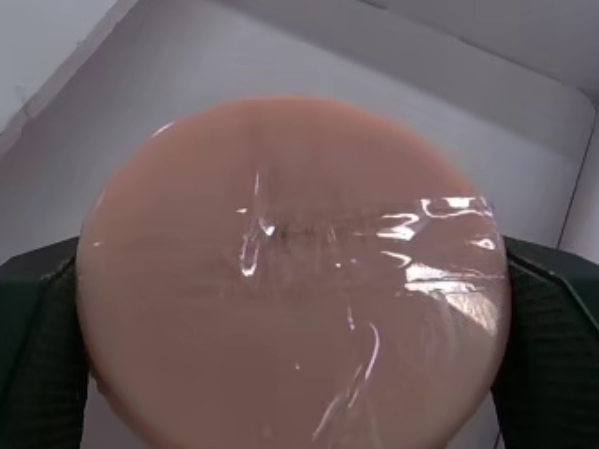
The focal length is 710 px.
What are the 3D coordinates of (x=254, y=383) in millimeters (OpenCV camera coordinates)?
(-5, 18, 79)

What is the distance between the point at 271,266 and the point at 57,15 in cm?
5.5

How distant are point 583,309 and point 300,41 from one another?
11.2cm

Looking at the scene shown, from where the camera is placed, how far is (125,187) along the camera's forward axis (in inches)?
3.46

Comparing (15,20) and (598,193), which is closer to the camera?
(15,20)

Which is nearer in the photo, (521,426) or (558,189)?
(521,426)

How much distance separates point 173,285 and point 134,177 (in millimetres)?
16

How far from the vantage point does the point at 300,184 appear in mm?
91

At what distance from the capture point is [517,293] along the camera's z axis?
9.0 centimetres

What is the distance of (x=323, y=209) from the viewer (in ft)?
0.295

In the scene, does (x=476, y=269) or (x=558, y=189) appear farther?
(x=558, y=189)

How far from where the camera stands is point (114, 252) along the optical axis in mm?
84

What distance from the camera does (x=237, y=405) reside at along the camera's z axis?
0.077 metres

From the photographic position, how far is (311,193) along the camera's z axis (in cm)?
9.1

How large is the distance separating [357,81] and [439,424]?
105 mm

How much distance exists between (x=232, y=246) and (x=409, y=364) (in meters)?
0.025

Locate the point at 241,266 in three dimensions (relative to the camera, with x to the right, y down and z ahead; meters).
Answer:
(-0.007, 0.005, 0.085)

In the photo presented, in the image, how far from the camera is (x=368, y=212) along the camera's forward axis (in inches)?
3.55

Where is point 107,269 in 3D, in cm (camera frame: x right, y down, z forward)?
(-2.3, 0.5, 8.3)

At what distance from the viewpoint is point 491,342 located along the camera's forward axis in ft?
0.270
